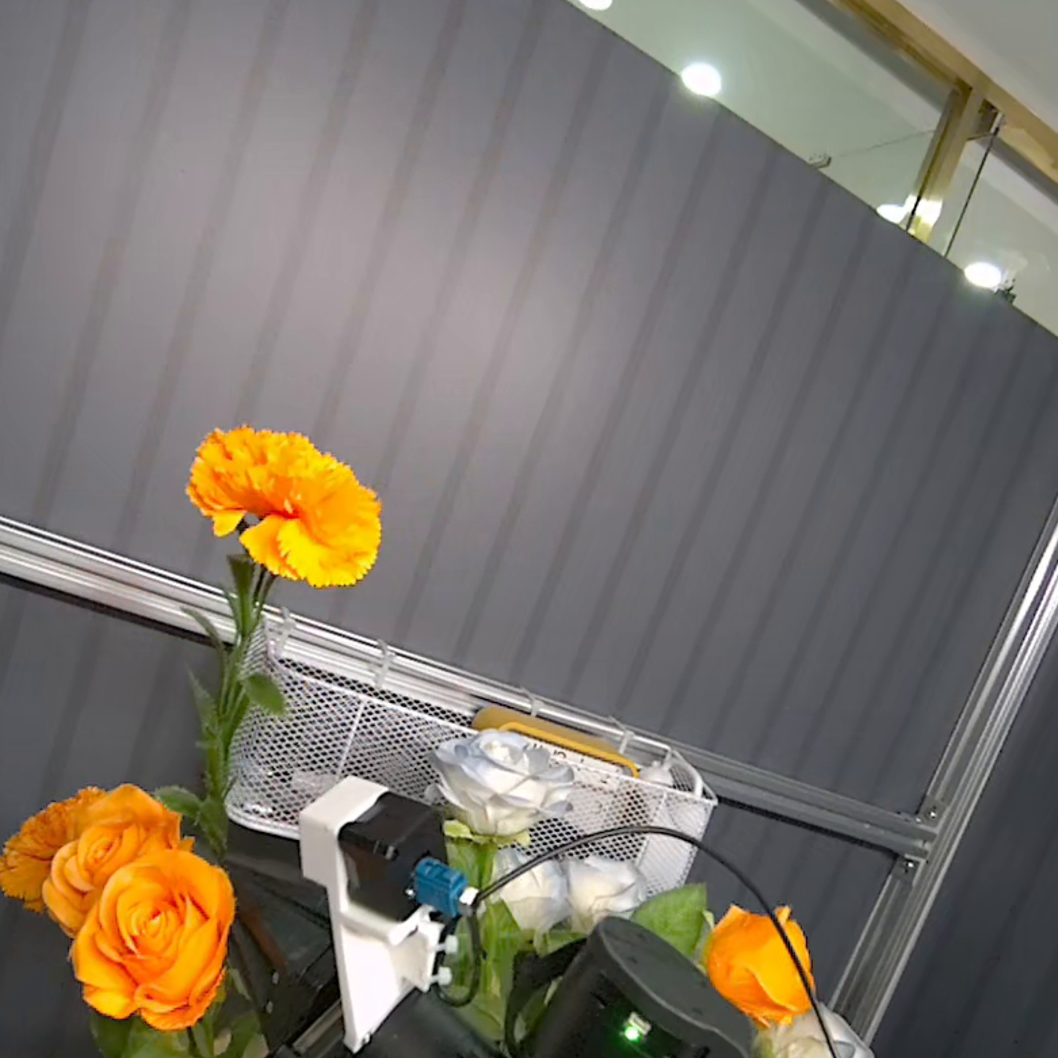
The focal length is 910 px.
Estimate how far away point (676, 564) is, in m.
0.800
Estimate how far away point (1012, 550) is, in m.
0.903
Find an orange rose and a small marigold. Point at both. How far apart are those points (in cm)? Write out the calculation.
Orange rose: pixel (149, 947), depth ≈ 37.0 cm
Small marigold: pixel (266, 478), depth ≈ 37.6 cm
Difference in the image plane ≈ 18.5 cm
Depth difference = 37.6 - 37.0 = 0.6 cm
Total distance = √(difference in the image plane² + depth difference²) = √(18.5² + 0.6²) = 18.5 cm
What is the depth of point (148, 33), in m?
0.578
